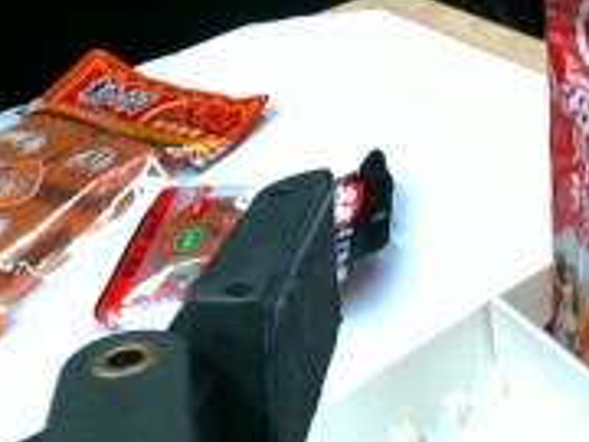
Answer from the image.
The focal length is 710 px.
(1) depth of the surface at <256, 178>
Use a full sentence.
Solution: The distance between the lens and the surface at <256, 178> is 19.1 inches.
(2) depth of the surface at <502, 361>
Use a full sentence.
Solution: The distance between the lens and the surface at <502, 361> is 11.5 inches.
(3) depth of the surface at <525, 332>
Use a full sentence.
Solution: The distance between the lens and the surface at <525, 332> is 10.3 inches.
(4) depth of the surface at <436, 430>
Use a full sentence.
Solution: The distance between the lens and the surface at <436, 430> is 11.6 inches.
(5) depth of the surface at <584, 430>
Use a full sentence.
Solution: The distance between the lens and the surface at <584, 430> is 9.9 inches.
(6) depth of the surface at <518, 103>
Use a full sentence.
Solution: The distance between the lens and the surface at <518, 103> is 19.6 inches.
